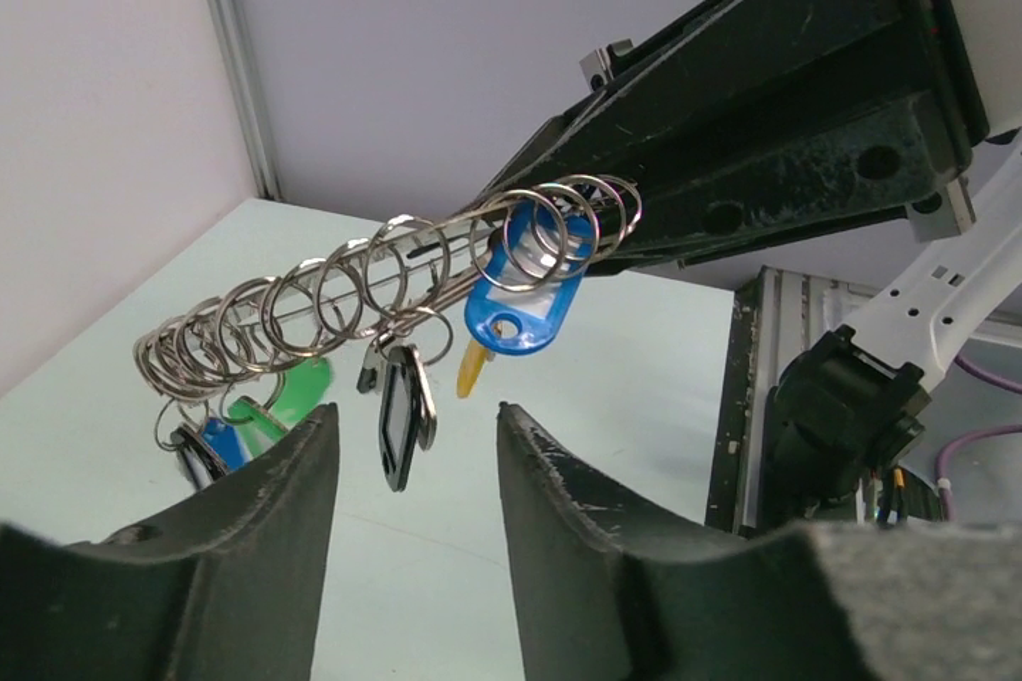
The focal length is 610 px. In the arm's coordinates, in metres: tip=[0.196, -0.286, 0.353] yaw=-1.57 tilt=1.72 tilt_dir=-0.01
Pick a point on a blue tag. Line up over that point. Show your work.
Blue tag: pixel (531, 311)
Going straight down, the gripper lands at: (418, 419)
Error right in the picture ~ 0.028 m
Error up in the picture ~ 0.012 m
Picture right, in the arm's axes = (cos(yaw), sin(yaw)) = (cos(-1.57), sin(-1.57)) = (0.001, -1.000)
Picture up, in the arm's axes = (-sin(yaw), cos(yaw)) = (1.000, 0.001)
Move = error right * picture right + error up * picture up = 0.028 * (0.001, -1.000) + 0.012 * (1.000, 0.001) = (0.012, -0.028) m
New position = tip + move = (0.196, -0.286) + (0.012, -0.028) = (0.208, -0.314) m
Distance to move = sqrt(0.012**2 + (-0.028)**2) = 0.030 m
Already lined up (within 0.02 m)? 0.030 >= 0.02, so no
